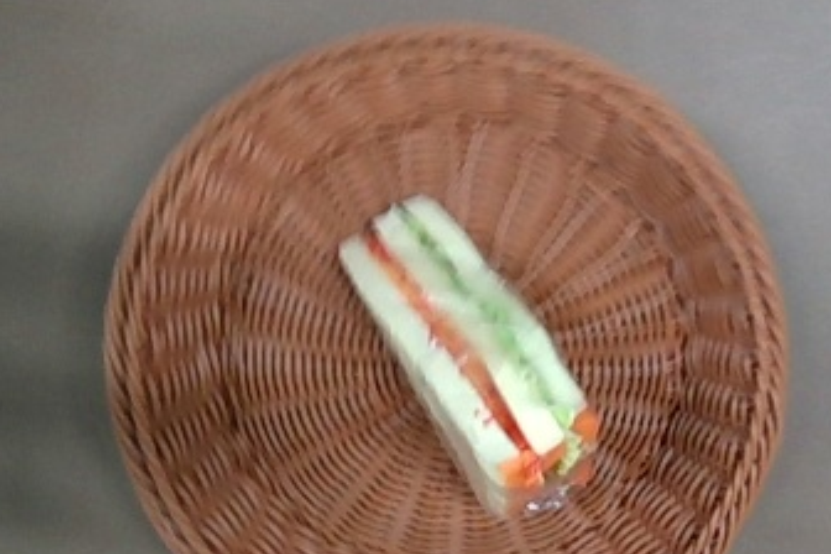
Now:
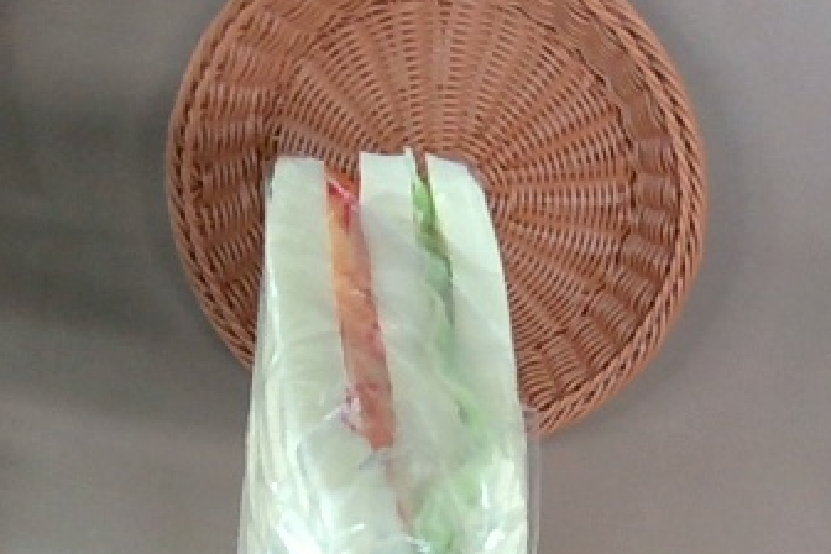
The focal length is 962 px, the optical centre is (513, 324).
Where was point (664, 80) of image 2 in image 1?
[740, 227]
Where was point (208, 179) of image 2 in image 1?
[159, 338]
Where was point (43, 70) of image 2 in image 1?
out of view
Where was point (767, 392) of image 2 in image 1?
out of view
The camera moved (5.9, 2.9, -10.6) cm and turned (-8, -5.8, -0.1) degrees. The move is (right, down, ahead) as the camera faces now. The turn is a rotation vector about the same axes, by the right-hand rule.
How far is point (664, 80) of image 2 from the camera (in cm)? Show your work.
Same point in image 1: (740, 227)
Lens distortion: small
With the camera's turn undone = (740, 227) rotated by (8, 5.8, 0.1) degrees = (853, 84)
Shift in x = 853 - 664 = 189 px
Pixels from centre = 853 - 513 = 340 px
Depth = (focal length * move right - pixels from centre * move ahead) / shift = (962 * 5.9 - 340 * (-10.6)) / 189 = (5675.8 - (-3604)) / 189 = 9279.8 / 189 = 49.1 cm
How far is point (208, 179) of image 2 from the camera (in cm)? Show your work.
Same point in image 1: (159, 338)
Lens distortion: small
With the camera's turn undone = (159, 338) rotated by (8, 5.8, 0.1) degrees = (264, 204)
Shift in x = 264 - 208 = 56 px
Pixels from centre = 264 - 513 = -249 px
Depth = (focal length * move right - pixels from centre * move ahead) / shift = (962 * 5.9 - (-249) * (-10.6)) / 56 = (5675.8 - 2639.4) / 56 = 3036.4 / 56 = 54.2 cm
